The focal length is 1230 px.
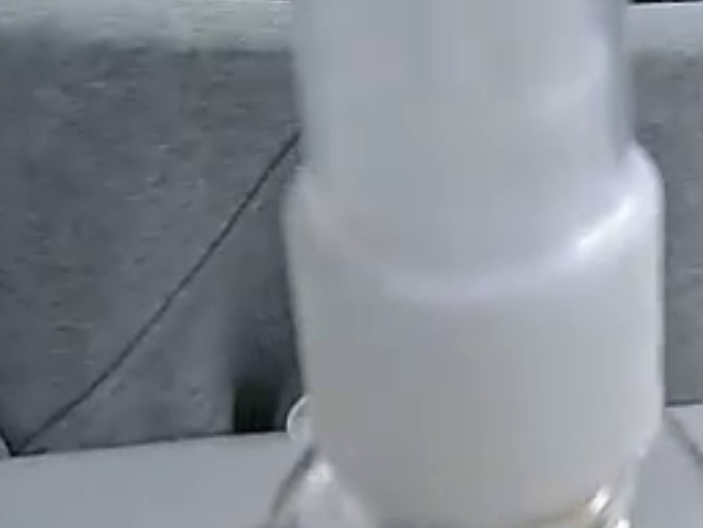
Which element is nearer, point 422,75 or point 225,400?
point 422,75

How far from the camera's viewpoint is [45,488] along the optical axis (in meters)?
0.475

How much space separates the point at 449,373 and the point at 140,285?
404 mm

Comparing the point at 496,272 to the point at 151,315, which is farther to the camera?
the point at 151,315

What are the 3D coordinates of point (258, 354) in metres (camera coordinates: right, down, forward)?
(-0.037, 0.036, 0.500)

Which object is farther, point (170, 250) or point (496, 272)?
point (170, 250)

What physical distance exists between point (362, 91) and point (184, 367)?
1.404 feet

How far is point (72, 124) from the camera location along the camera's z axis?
0.442 meters

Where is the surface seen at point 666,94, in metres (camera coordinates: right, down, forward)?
(0.125, -0.067, 0.485)

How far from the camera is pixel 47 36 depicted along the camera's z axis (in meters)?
0.422

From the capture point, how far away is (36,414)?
1.633 ft

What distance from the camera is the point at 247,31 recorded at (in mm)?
435

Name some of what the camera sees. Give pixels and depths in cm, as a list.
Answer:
- capped bottle [471, 274]: 8.1 cm

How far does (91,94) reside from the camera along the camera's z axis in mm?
436

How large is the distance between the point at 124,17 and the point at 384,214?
1.196 ft

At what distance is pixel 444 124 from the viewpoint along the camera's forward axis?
3.02 inches

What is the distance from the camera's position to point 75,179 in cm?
45.3

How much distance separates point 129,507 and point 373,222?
1.322 ft
